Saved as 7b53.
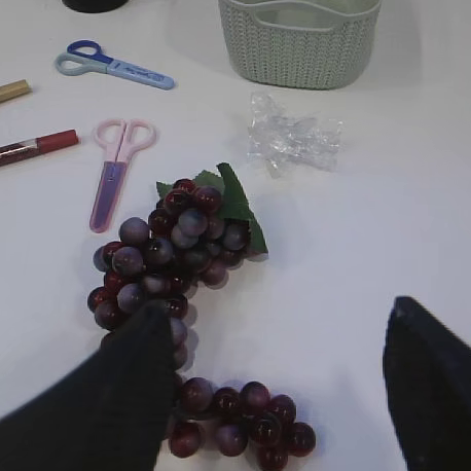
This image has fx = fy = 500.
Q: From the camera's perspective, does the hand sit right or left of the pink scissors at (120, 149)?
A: right
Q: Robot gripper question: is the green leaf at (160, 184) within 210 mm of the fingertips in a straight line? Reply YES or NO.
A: NO
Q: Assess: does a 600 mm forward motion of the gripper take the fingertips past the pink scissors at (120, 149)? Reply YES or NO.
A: YES
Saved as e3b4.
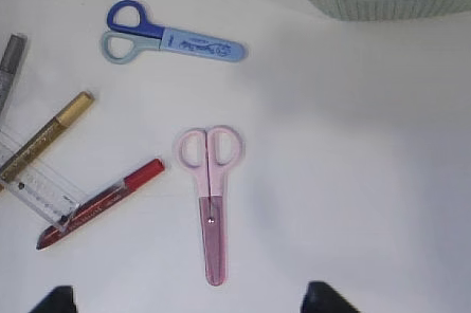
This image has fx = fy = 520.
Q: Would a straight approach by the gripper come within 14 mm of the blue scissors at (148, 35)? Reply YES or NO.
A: NO
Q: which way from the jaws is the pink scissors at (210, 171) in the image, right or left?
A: right
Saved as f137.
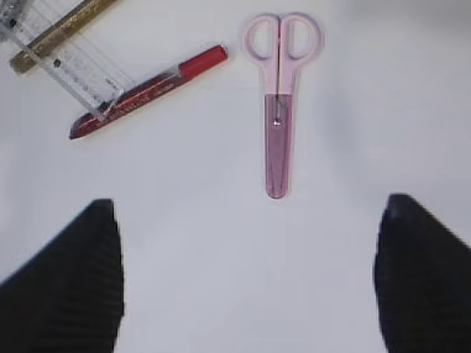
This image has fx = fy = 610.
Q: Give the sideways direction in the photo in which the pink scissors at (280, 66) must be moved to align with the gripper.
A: left
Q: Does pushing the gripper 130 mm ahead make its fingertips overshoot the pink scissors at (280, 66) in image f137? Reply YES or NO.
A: NO
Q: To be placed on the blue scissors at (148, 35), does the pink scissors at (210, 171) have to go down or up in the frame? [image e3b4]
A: up
